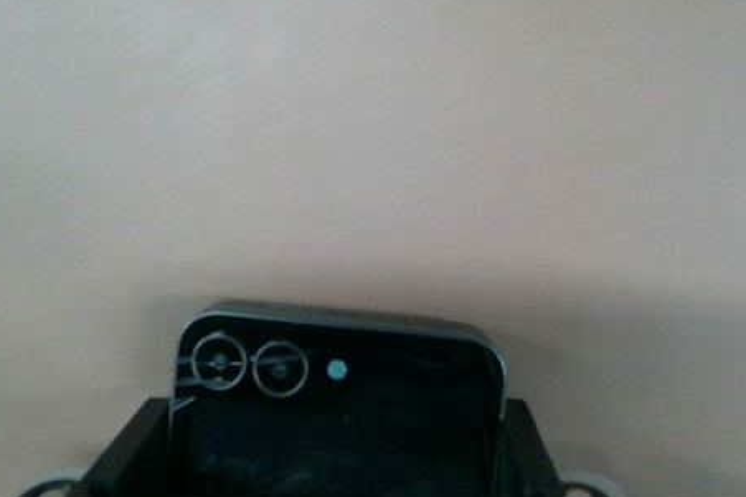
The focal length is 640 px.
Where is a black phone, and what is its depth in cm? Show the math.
Pixel: (335, 433)
Edge pixels: (169, 440), (495, 468)
Size in pixels = √((495 - 169)² + (468 - 440)²) = 327 px
Real size ≈ 7.2 cm
Depth = focal length × real size / size in pixels = 640 × 7.2 / 327 = 14.1 cm
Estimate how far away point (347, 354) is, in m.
0.141
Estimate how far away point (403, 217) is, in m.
0.158
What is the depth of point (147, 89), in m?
0.157
